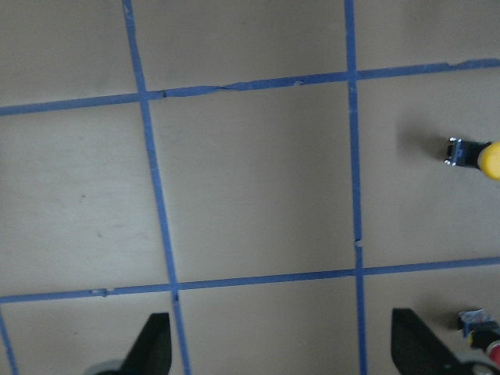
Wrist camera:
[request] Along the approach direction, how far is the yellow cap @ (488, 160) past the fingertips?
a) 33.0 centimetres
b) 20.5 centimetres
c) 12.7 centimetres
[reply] b
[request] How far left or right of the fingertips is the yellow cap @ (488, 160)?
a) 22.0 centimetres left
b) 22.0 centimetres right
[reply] b
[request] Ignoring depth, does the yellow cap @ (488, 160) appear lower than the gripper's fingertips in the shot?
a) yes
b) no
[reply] b
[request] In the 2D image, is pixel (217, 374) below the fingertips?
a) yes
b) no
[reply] a
